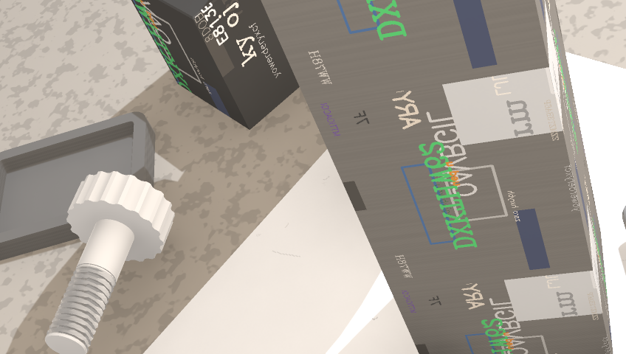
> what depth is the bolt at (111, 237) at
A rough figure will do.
50 cm
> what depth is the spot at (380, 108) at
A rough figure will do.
31 cm
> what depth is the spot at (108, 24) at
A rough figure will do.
67 cm
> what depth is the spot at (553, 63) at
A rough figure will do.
31 cm
